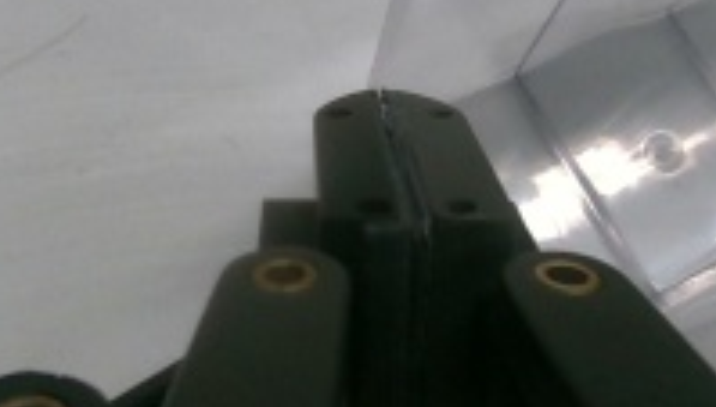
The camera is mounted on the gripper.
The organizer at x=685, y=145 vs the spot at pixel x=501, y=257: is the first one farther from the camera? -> yes
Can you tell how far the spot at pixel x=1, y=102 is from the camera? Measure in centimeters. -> about 14.5 cm
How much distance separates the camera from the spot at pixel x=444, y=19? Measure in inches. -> about 6.6 in
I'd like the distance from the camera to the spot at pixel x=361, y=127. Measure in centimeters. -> about 11.3 cm
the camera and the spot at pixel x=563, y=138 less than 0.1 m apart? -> no
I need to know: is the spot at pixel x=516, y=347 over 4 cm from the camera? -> yes
